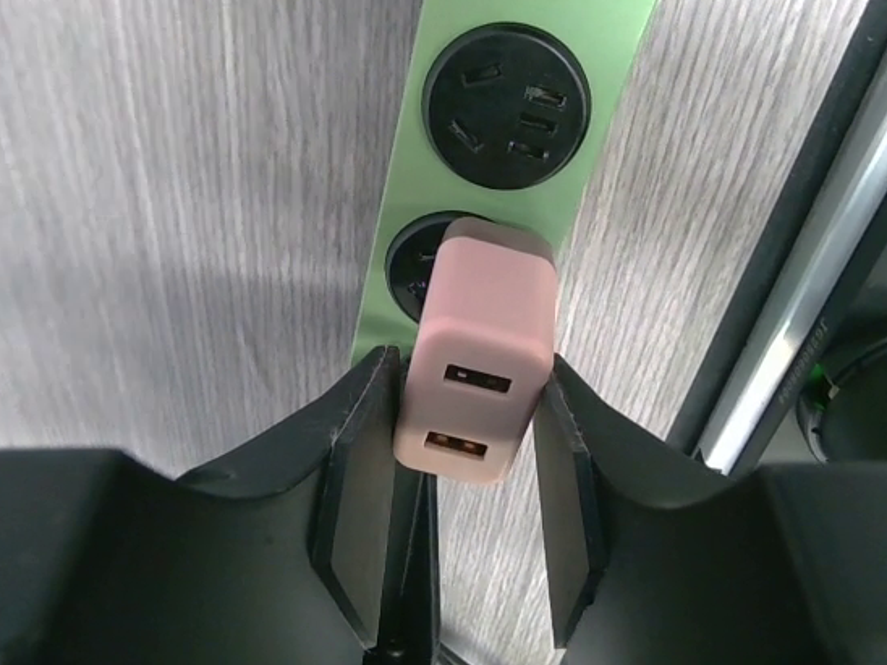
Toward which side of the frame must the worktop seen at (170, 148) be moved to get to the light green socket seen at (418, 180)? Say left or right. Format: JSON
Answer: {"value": "right"}
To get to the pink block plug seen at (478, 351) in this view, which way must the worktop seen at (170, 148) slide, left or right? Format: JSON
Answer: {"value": "right"}
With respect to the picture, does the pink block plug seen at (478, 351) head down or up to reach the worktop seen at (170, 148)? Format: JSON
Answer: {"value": "up"}
